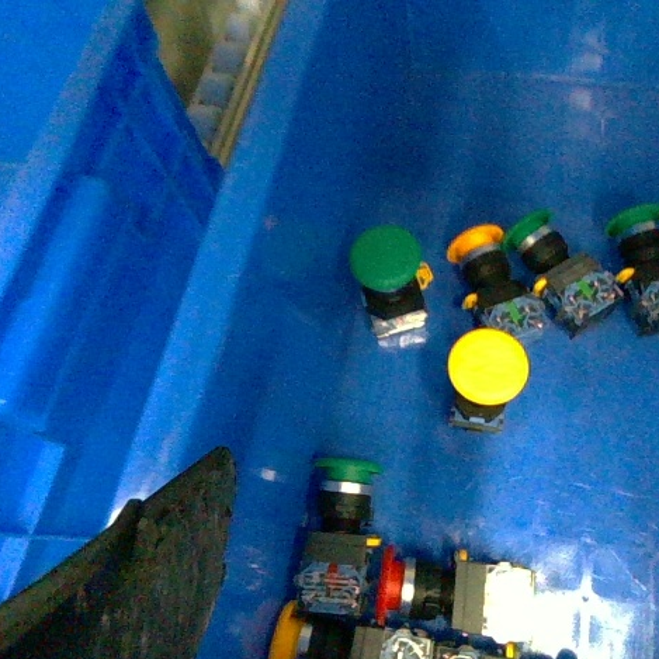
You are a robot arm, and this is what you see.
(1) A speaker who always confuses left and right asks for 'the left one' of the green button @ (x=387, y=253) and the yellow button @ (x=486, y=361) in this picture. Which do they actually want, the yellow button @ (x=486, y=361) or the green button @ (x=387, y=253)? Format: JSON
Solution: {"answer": "the yellow button"}
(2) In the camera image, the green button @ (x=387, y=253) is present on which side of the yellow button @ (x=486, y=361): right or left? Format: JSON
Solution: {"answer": "left"}
